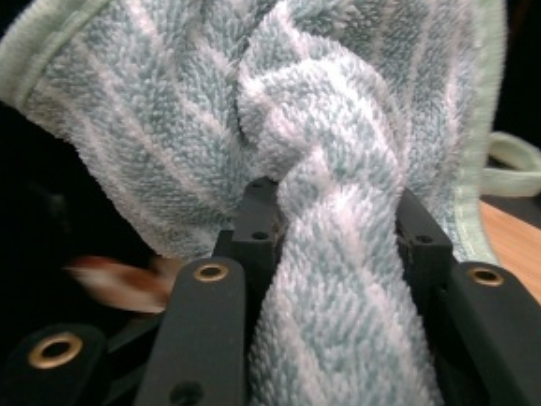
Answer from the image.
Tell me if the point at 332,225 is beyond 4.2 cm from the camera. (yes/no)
yes
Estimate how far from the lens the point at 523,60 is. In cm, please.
154.6 cm
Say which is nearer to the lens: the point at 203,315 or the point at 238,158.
the point at 203,315
